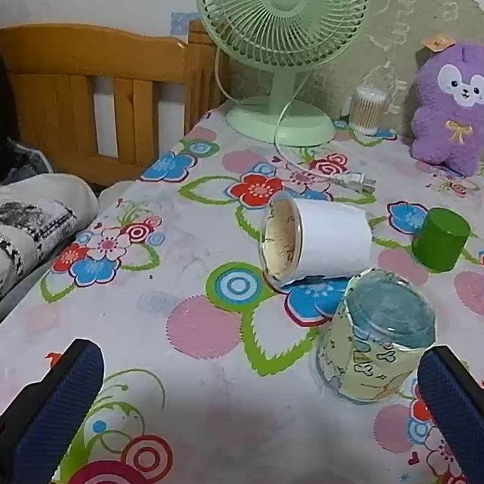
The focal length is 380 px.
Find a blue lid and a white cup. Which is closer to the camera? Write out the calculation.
Blue lid: pixel (386, 308), depth: about 21.9 cm
White cup: pixel (307, 236), depth: about 28.1 cm
Comparison: 21.9 < 28.1
Closer to the camera: blue lid
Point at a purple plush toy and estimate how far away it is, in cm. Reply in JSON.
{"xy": [455, 83], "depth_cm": 50.2}
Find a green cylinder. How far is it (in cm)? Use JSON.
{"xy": [438, 244], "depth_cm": 34.4}
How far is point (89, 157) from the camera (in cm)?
81.8
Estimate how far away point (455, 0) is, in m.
0.48
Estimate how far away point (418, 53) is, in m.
0.56
